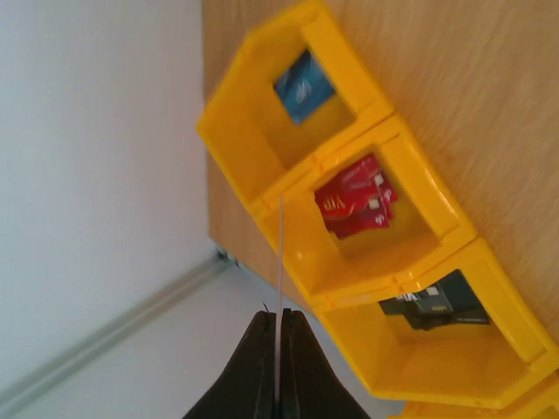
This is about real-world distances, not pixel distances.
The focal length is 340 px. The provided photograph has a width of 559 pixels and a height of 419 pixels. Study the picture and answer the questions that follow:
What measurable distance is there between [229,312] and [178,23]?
17.61 inches

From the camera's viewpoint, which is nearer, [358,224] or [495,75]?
[495,75]

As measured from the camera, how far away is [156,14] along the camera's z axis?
37.4 centimetres

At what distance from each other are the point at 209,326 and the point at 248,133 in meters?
0.337

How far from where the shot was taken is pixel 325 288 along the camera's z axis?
36.4 cm

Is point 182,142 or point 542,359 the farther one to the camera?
point 182,142

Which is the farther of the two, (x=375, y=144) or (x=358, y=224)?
(x=358, y=224)

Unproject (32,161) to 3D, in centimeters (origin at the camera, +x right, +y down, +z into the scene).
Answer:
(-25.0, -4.6, 34.6)

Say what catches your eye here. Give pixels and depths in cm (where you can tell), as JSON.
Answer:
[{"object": "thin credit card", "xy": [280, 253]}, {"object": "blue card", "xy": [303, 85], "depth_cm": 35.4}]

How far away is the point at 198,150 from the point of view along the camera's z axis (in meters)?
0.518

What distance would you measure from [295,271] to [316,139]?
14.6 centimetres

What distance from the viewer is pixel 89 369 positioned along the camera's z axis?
1.621ft

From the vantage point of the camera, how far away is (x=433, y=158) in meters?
0.299

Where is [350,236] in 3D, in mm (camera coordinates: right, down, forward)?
(85, 35, 396)

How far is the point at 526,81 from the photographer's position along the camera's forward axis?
0.236 metres

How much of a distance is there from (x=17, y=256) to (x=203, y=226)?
28.1cm

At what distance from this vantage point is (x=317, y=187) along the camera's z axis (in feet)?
1.296

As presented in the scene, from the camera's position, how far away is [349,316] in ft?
1.271
